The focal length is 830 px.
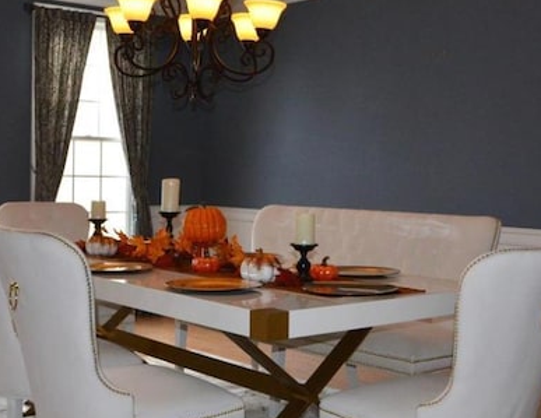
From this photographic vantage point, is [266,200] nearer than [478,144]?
No

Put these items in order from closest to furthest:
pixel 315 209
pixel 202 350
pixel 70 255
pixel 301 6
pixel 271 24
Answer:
pixel 70 255, pixel 271 24, pixel 315 209, pixel 202 350, pixel 301 6

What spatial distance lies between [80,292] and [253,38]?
1.72 m

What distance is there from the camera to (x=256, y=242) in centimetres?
473

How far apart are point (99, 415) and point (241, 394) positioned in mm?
2126

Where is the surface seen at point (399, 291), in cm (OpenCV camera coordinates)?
(42, 27, 278)

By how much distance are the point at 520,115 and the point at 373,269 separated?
89.4 inches

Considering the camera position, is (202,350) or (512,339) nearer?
(512,339)

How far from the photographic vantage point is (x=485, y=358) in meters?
2.28

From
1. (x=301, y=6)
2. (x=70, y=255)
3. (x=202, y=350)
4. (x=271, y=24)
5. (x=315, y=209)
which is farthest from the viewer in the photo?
(x=301, y=6)

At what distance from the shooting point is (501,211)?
5.23 m

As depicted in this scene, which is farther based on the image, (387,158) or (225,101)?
(225,101)

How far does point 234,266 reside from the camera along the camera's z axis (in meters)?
3.13

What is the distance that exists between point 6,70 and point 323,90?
2.43 meters

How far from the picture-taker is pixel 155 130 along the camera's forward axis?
7.18m

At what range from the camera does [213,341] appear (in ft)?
18.8

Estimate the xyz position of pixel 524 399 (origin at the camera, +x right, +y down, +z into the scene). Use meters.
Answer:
(0.73, 0.54, 2.43)

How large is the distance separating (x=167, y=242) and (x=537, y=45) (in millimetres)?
2807

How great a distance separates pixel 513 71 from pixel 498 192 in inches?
29.1

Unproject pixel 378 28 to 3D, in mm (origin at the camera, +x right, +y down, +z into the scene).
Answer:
(764, -1284, 5939)

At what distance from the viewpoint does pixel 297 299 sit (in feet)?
8.33

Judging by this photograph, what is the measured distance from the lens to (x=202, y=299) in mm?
2477

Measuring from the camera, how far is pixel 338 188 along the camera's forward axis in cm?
626
